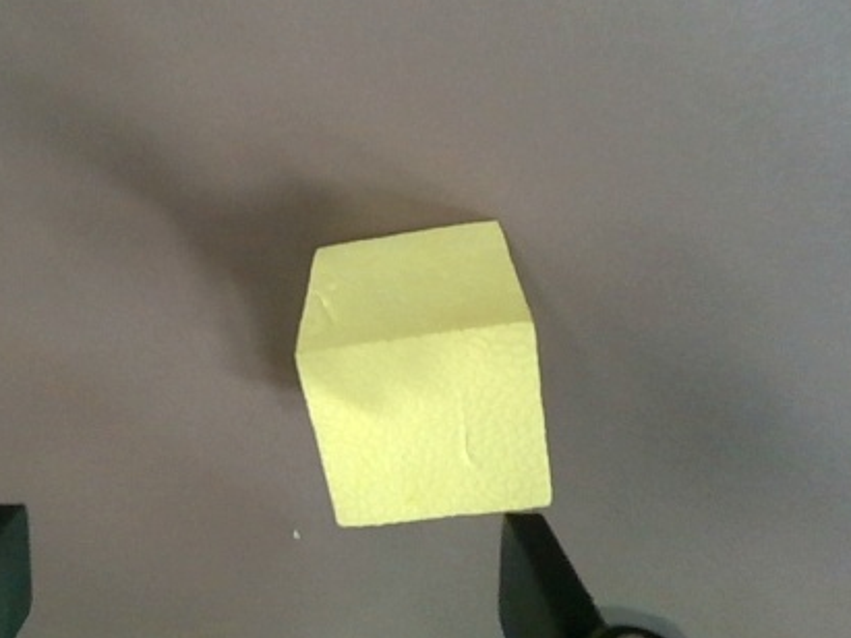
(1) How far must you still advance to be level with the cube at pixel [425, 378]?
a) 0.02 m b) 0.03 m c) 0.01 m
Solution: b
(2) L/R offset to the cube at pixel [425, 378] from the tips?
a) right 0.04 m b) left 0.04 m
Solution: a
(3) In the wrist-mounted camera's picture, how far above or below the tool's aim does the cube at pixel [425, 378] appear?
a) up 0.03 m b) down 0.03 m
Solution: a
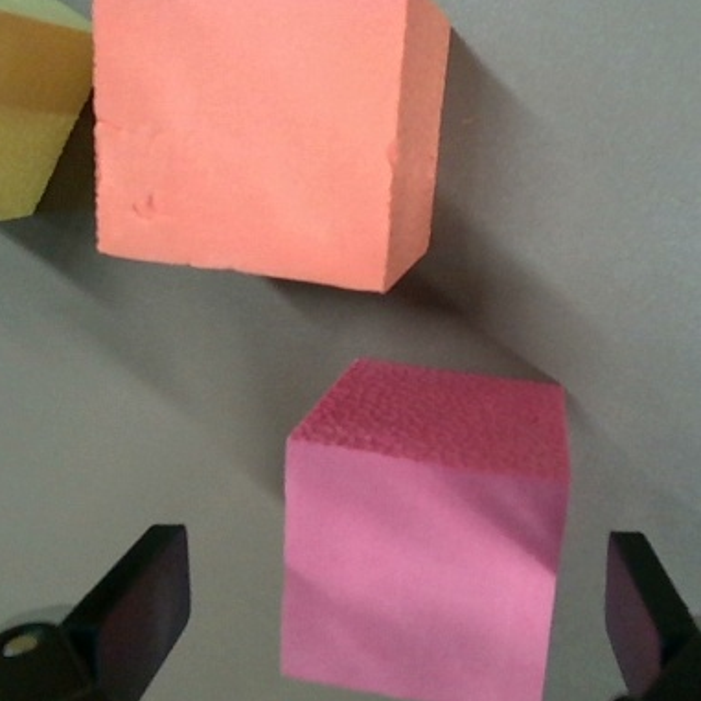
(4) In the wrist-mounted camera's picture, how far above or below the tool's aim does the orange block at pixel [264, 126] appear?
a) down 0.10 m b) up 0.10 m
Solution: b
